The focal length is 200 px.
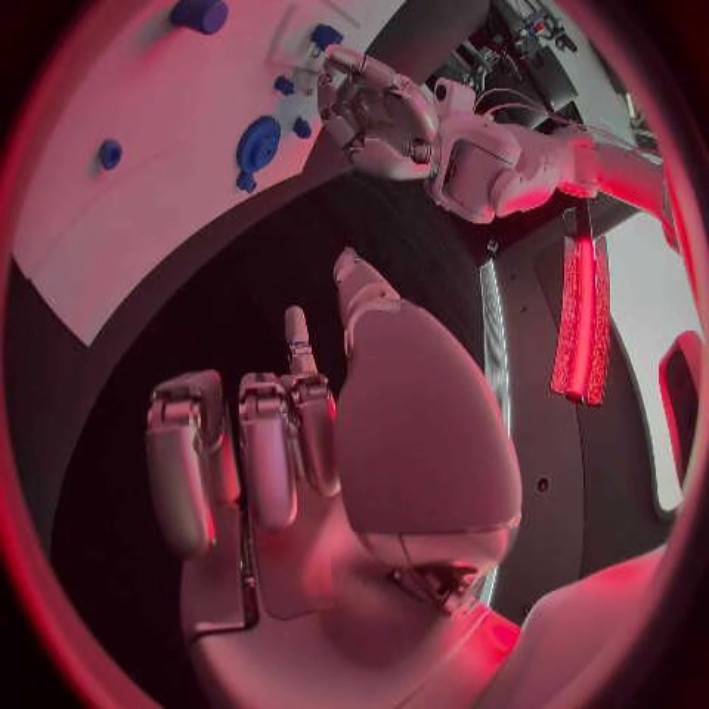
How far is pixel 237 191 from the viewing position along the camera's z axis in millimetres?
209

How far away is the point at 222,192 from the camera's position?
7.32 inches

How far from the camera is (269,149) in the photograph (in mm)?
178

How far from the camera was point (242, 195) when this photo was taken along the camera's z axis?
0.740 feet

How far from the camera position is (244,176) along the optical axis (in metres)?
0.191

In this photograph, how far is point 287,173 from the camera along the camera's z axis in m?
0.285

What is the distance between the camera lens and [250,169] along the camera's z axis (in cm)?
18.3
